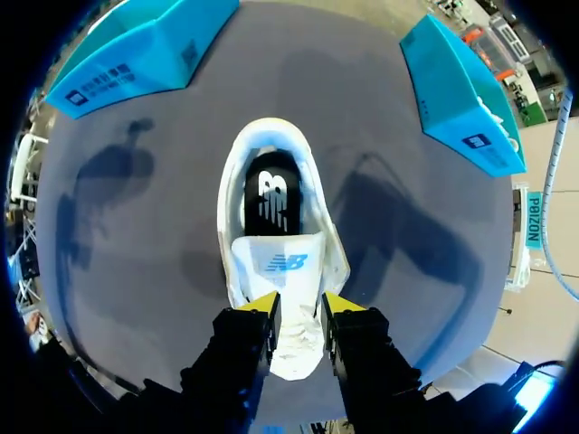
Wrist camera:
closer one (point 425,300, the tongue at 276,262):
tongue at 276,262
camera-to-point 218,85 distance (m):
0.205
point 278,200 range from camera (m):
0.182
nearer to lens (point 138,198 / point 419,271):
point 138,198
